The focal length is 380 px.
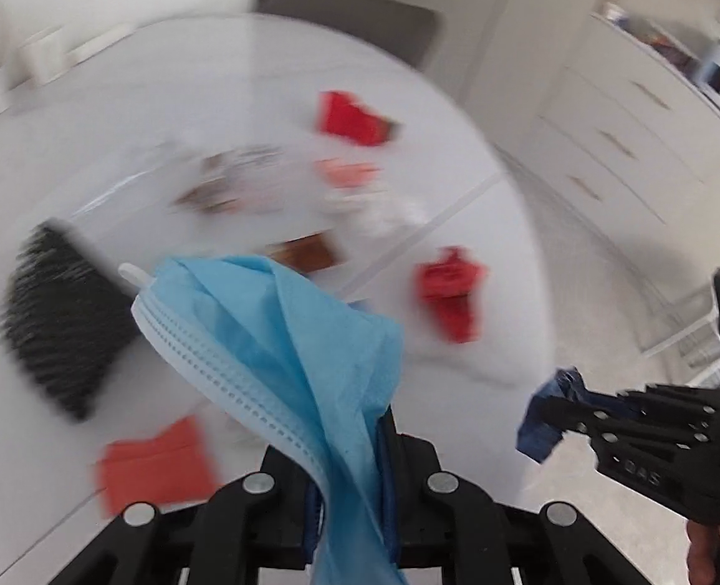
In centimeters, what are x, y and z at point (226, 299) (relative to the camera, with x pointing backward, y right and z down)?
(-9.4, -3.4, 0.1)

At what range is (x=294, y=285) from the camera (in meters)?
0.103

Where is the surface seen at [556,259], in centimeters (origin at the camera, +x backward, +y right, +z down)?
(-146.4, 83.4, -15.4)

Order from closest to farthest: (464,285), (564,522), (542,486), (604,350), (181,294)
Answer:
(564,522) → (181,294) → (464,285) → (542,486) → (604,350)

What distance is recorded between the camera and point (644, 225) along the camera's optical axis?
141.0cm

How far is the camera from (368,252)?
353mm

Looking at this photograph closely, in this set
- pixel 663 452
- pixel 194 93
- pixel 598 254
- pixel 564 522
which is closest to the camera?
pixel 564 522

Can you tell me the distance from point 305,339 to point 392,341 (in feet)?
0.100

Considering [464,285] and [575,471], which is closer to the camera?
[464,285]

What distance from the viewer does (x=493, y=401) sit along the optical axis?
0.987 feet

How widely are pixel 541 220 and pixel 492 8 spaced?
102.8cm

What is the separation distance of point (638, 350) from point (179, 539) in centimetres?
179.0

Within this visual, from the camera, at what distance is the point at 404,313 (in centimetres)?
32.6

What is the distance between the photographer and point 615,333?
1335 millimetres

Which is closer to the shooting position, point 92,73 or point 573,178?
point 92,73

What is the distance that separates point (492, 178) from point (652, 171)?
141.0 centimetres

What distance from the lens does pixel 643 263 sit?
4.953 ft

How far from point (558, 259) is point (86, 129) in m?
1.617

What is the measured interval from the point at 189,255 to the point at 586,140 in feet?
5.707

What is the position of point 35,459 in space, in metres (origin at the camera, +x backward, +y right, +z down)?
(-0.196, -0.256, 0.125)

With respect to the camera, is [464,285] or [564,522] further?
[464,285]

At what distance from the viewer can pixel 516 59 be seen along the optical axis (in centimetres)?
141.0

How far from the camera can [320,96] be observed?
483mm
